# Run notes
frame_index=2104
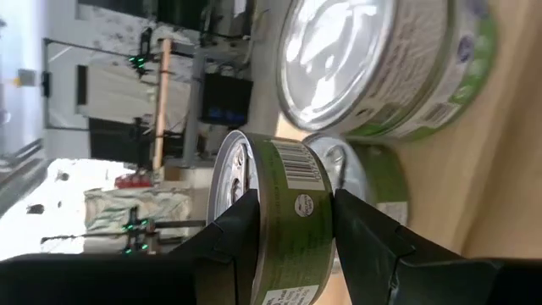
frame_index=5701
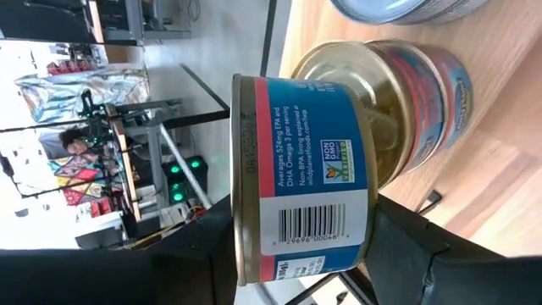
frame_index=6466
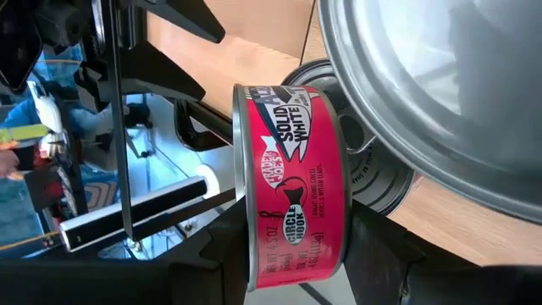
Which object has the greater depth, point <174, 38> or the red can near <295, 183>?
point <174, 38>
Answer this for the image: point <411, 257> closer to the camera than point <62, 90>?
yep
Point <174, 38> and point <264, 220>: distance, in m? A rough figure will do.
0.4
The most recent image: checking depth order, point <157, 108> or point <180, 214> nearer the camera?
point <180, 214>
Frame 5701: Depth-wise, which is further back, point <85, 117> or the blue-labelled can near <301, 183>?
point <85, 117>
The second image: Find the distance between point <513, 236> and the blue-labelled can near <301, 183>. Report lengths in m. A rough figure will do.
0.2
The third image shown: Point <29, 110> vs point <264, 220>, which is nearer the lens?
point <264, 220>
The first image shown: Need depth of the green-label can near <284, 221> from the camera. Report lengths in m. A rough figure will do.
0.1
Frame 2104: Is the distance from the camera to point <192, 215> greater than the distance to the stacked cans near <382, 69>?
yep
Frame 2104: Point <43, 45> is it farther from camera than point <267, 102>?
yep
